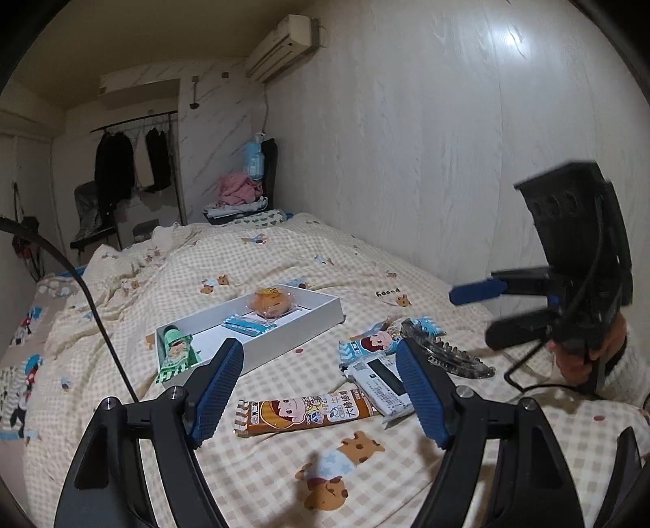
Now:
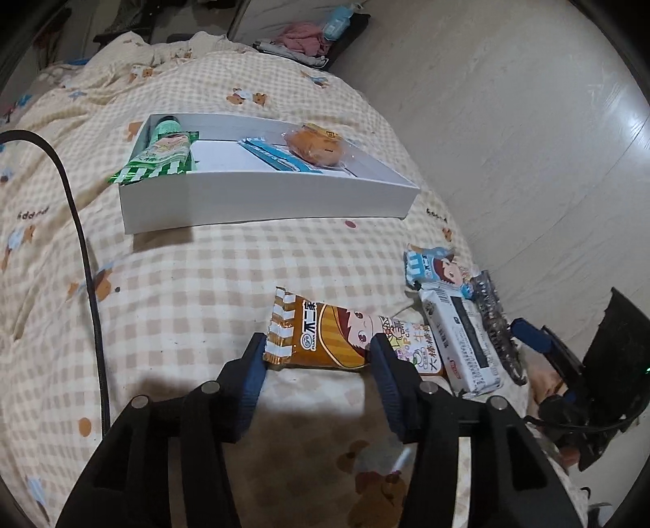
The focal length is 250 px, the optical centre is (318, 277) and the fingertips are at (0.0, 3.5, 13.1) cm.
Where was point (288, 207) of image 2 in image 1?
[258, 359]
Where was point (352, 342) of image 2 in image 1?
[281, 415]
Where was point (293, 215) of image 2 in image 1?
[262, 363]
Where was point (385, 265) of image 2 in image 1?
[322, 365]
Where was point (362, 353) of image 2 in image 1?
[289, 419]
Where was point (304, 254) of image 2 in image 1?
[267, 382]
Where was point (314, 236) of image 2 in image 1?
[274, 369]
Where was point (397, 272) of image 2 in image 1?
[333, 364]
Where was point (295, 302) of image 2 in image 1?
[249, 404]
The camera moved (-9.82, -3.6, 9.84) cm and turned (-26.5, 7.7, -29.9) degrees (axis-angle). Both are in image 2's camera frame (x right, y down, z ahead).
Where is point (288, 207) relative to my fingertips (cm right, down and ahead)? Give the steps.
Match in image 1: (258, 359)
Lens distortion: too large to triangulate
Depth by eye ≈ 17.5 cm
Right of the camera ≈ -2.2 cm
Down from the camera ≈ -5.1 cm
From the fingertips = (right, down, depth) - fingertips = (-2.2, -5.1, 17.5) - (0.0, 3.5, 13.1) = (-2.2, -8.6, 4.4) cm
Between the fingers? no
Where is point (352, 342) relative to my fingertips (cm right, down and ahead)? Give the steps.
Match in image 1: (281, 415)
Lens distortion: too large to triangulate
Depth by eye ≈ 11.3 cm
Right of the camera = (x - centre x) · depth / focal length = (352 - 318) · 11.3 / 250 = 1.5 cm
Down from the camera = (y - centre y) · depth / focal length = (342 - 277) · 11.3 / 250 = 2.9 cm
From the fingertips = (right, down, depth) - fingertips = (1.5, 2.9, 11.3) - (0.0, 3.5, 13.1) = (1.5, -0.6, -1.8) cm
Between the fingers? yes
